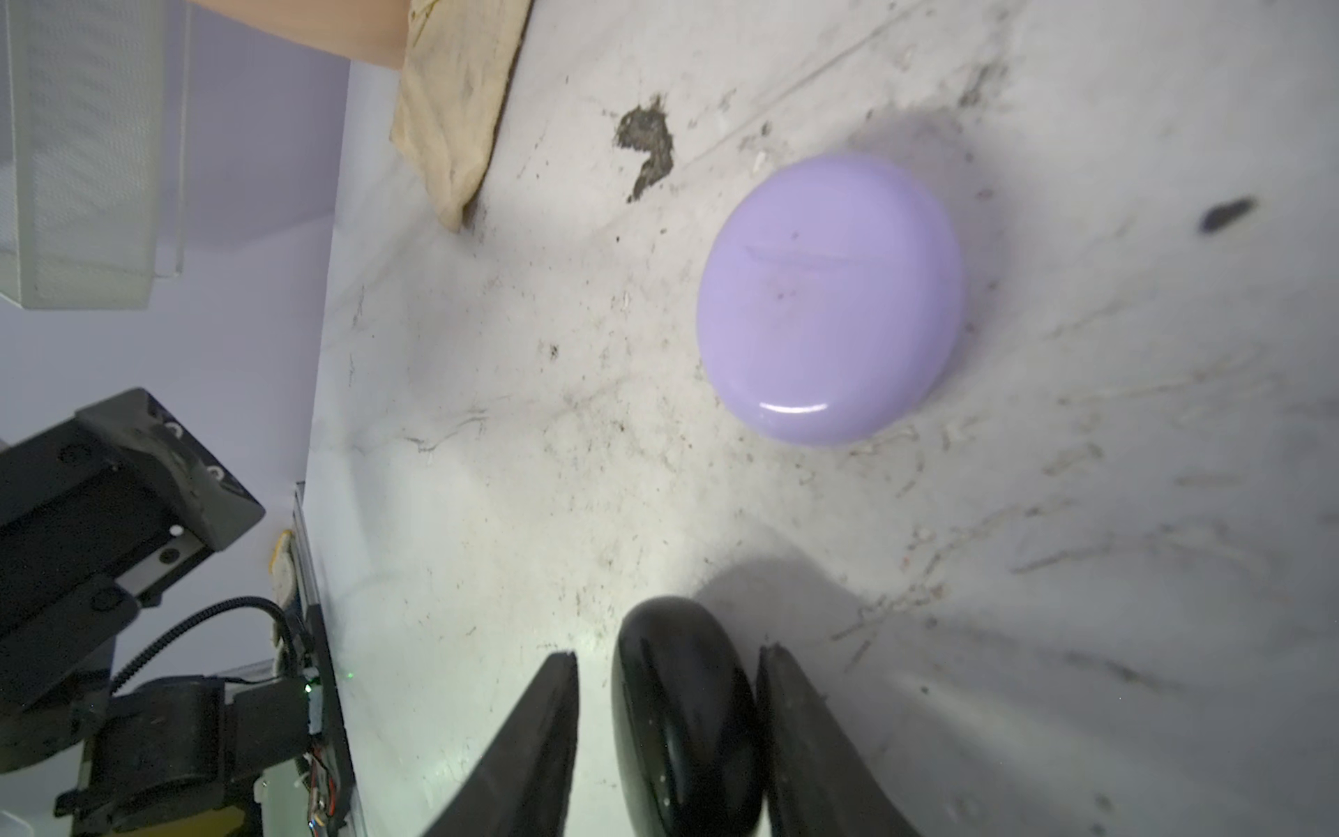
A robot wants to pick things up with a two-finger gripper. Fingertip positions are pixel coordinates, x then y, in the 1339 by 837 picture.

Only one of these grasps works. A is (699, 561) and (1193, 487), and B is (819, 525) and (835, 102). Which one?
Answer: B

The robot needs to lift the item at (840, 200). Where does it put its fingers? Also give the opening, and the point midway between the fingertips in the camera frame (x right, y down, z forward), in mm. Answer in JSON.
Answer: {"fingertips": [[761, 477], [917, 106]], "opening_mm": 71, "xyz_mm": [33, -17, 92]}

